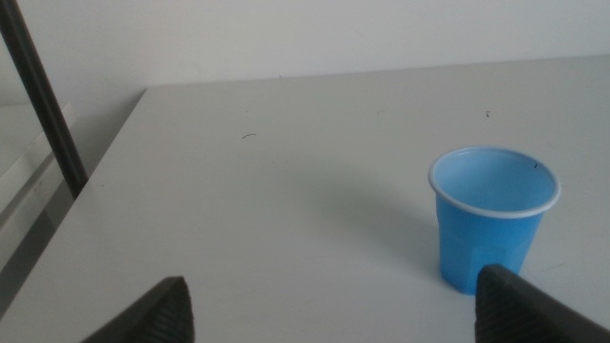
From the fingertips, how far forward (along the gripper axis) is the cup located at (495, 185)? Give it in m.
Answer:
0.195 m along the approach axis.
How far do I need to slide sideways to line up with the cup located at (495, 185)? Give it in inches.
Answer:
4.4 in right to line up with the cup located at (495, 185).
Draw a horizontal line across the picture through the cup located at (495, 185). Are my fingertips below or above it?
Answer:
In the picture, the fingertips are below the cup located at (495, 185).
